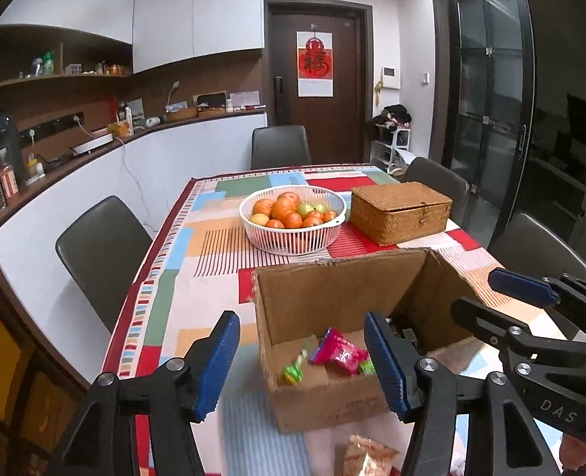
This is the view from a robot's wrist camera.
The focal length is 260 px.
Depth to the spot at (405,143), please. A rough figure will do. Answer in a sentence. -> The camera is 2015 millimeters from the spot at (405,143).
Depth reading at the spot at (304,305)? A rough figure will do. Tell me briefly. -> About 316 millimeters from the camera.
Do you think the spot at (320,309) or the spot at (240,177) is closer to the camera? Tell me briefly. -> The spot at (320,309).
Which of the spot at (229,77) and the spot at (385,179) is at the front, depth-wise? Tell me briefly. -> The spot at (385,179), I think.
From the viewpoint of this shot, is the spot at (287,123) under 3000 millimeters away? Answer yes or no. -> yes
